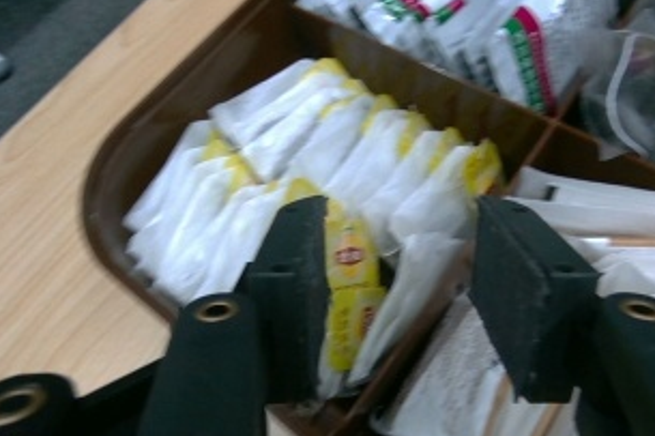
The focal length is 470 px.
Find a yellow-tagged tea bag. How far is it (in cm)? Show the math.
Location: (355, 303)
Opposite edges: (327, 359), (360, 289)
Size in the image = sqrt((360 - 327)**2 + (359 - 289)**2) = 77 px
Real size ~ 2.7 cm
Depth = focal length * real size / size in the image = 470 * 2.7 / 77 = 16.5 cm
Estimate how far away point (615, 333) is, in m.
0.069
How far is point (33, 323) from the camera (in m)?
0.212
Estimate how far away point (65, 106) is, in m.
0.265
